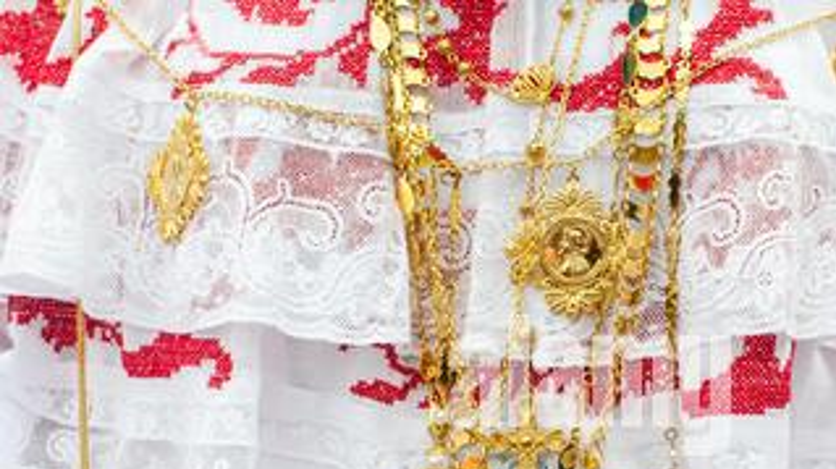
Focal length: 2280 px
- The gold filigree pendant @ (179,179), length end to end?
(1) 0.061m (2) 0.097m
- 1
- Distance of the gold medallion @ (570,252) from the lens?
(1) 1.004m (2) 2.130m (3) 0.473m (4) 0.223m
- 1
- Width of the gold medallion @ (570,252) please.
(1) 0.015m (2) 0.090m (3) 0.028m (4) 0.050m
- 4
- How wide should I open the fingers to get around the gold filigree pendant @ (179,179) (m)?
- 0.027m
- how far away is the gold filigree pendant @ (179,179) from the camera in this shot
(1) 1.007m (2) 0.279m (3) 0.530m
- 1
